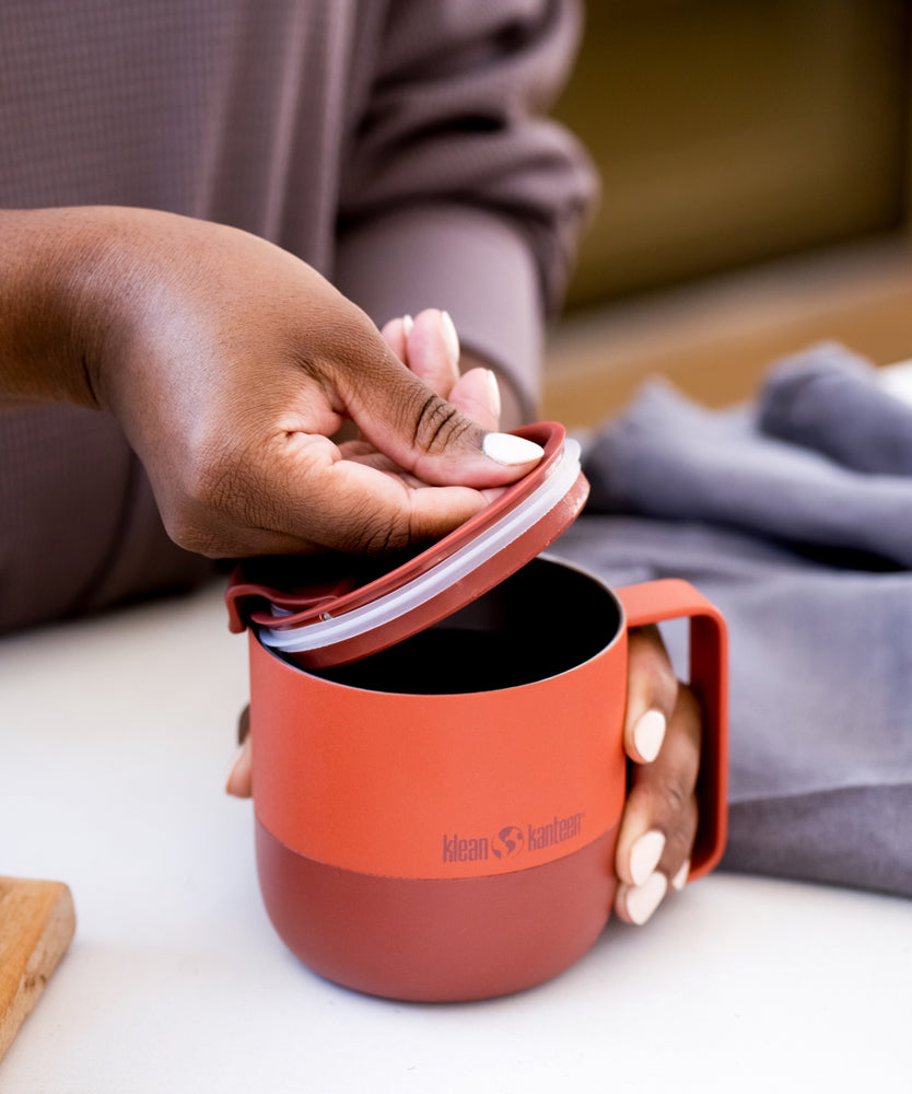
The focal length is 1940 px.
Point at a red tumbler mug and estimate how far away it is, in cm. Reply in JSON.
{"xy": [456, 752], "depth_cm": 44.1}
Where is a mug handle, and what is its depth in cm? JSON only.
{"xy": [705, 691], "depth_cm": 51.0}
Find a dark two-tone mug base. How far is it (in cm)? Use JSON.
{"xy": [436, 922], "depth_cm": 45.4}
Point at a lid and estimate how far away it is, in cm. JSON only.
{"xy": [417, 580], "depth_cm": 42.6}
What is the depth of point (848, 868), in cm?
51.4
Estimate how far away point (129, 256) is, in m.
0.46
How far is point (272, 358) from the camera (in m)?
0.44
